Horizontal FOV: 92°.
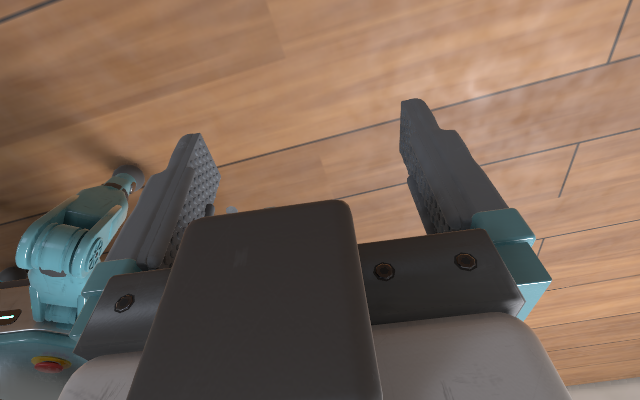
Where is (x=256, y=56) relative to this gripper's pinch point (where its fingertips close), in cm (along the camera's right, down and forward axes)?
(-7.8, -16.5, 26.6)

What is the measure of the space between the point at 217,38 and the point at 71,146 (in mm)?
313

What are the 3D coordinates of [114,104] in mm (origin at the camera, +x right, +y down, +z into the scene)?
(-303, -141, 458)

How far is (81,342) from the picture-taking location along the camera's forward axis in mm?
68

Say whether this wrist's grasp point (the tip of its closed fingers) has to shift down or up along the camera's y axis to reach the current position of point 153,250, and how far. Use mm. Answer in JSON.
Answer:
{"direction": "down", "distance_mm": 45}

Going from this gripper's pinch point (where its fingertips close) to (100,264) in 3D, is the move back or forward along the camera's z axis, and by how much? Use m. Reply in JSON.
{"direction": "back", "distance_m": 0.061}

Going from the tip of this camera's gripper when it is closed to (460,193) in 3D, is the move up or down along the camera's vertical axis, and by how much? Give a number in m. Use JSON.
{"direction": "down", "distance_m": 0.027}

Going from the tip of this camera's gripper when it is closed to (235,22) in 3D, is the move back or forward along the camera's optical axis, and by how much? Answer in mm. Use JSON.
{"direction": "forward", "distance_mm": 237}

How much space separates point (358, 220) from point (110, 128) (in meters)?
0.47

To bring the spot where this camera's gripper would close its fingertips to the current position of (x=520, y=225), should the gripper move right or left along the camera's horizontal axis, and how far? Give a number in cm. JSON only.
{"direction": "right", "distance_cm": 6.1}

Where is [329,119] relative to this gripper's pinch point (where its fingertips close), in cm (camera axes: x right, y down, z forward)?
(2.3, -9.8, 33.7)

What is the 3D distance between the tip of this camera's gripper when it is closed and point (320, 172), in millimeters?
411

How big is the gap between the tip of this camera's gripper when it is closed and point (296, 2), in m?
0.31

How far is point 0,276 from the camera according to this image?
0.68 metres

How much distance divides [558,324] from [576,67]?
3.310ft

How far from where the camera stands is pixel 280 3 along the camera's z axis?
14.96 inches

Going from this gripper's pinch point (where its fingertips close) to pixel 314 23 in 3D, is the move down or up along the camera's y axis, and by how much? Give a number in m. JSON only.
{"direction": "up", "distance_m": 0.196}

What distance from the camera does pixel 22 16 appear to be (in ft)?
1.24

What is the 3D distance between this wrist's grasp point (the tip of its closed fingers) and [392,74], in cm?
34.8

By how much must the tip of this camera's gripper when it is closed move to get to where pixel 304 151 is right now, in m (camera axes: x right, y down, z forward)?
(-0.018, -0.054, 0.377)
